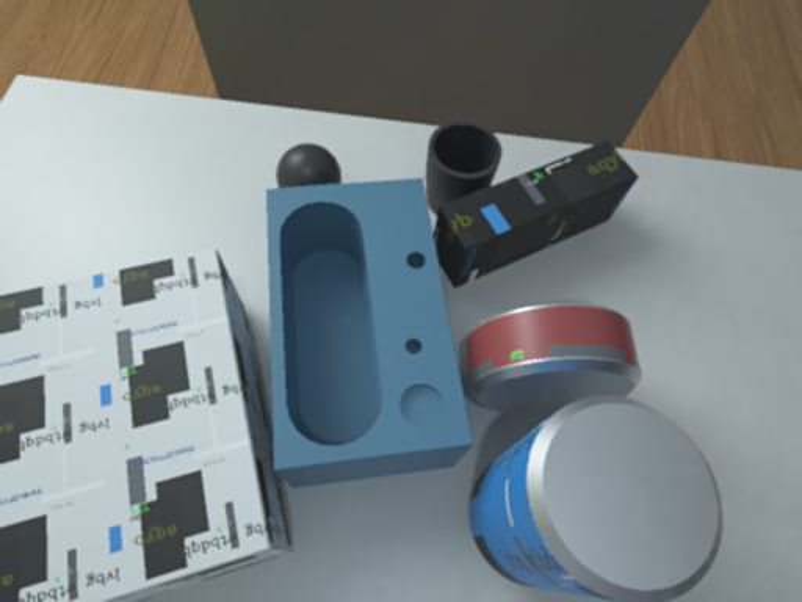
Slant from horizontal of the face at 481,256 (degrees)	90
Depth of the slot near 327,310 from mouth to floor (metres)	0.050
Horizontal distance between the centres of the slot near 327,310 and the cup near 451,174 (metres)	0.140
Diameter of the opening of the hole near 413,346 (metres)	0.008
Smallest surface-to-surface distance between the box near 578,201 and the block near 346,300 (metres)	0.009
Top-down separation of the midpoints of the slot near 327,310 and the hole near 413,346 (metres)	0.046
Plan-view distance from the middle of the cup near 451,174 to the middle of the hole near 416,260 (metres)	0.093
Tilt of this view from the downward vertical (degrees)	26
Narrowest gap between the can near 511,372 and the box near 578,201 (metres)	0.047
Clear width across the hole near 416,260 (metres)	0.010
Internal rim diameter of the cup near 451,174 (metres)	0.040
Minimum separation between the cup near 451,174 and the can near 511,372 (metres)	0.095
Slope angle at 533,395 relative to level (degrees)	90
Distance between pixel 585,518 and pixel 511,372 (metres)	0.083
